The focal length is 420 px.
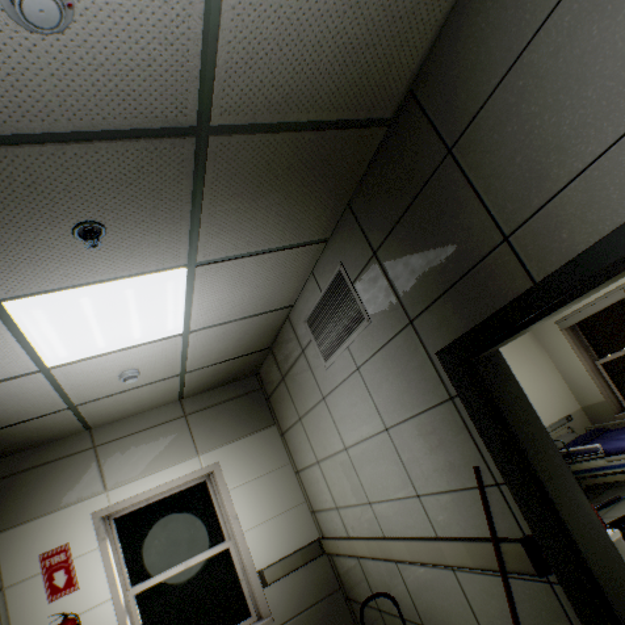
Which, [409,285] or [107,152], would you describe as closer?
[107,152]

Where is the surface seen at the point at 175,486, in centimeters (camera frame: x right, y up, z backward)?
(-154, -197, -471)

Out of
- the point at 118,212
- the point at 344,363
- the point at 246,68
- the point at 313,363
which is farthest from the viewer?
the point at 313,363

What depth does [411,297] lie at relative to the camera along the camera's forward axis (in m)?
2.40

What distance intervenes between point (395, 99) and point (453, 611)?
320 cm

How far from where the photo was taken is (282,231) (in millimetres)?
2684

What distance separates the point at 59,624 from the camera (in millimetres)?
3752

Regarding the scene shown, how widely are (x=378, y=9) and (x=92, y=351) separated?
2734 mm

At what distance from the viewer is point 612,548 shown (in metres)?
1.83

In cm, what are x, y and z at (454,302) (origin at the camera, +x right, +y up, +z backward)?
(72, 5, -211)

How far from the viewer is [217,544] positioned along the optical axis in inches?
185

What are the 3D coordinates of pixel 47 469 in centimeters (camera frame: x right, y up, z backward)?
(-277, -166, -442)

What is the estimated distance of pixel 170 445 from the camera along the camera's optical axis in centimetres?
486

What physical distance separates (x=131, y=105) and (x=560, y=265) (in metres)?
1.68

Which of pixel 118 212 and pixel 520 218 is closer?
pixel 520 218

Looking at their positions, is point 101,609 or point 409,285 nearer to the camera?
point 409,285

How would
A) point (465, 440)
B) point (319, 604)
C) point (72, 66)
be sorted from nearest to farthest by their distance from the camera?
1. point (72, 66)
2. point (465, 440)
3. point (319, 604)

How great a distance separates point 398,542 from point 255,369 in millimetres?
2737

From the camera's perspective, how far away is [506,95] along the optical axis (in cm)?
162

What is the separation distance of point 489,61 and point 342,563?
4677 millimetres

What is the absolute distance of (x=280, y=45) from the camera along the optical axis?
1.57 m

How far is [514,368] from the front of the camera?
691 cm

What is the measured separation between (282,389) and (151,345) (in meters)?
1.78
